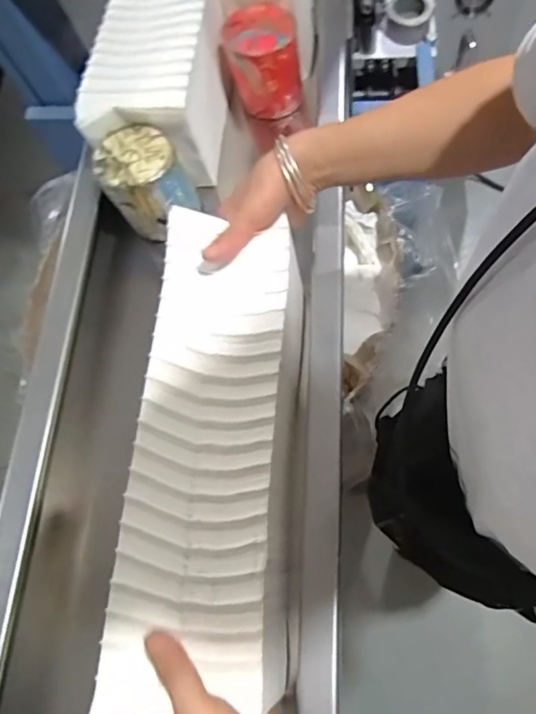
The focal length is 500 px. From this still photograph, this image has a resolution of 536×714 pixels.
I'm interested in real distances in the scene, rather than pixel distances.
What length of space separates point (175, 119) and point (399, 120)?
24.8 centimetres

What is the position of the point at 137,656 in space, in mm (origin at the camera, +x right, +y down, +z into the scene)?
(-86, 210, 356)

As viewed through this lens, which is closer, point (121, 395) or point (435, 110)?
point (435, 110)

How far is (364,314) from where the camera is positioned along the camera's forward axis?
0.84 meters

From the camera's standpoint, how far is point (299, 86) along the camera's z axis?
0.65m

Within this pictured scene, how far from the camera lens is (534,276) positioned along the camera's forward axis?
0.737 feet

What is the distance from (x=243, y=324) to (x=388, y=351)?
0.38 m

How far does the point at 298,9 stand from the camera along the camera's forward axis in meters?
0.62

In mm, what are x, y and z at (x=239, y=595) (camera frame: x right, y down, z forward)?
(-16, 170, 353)

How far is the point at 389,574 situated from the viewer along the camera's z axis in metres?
1.23

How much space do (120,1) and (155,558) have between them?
612 millimetres

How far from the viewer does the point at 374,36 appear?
34.89 inches

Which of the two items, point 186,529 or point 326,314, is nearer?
point 186,529

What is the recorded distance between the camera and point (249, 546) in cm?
36.5

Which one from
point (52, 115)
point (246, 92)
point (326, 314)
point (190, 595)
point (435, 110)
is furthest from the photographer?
point (52, 115)

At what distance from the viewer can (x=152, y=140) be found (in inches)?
22.26

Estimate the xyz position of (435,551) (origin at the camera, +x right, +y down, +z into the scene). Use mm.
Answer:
(166, 189, 450)

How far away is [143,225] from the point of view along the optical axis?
601mm

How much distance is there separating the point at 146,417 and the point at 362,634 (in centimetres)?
104.3

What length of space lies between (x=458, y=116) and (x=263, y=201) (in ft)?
0.59

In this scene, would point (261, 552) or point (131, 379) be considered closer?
point (261, 552)

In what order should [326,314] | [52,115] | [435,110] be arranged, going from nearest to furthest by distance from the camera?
1. [435,110]
2. [326,314]
3. [52,115]

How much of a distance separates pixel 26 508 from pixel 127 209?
1.041 feet
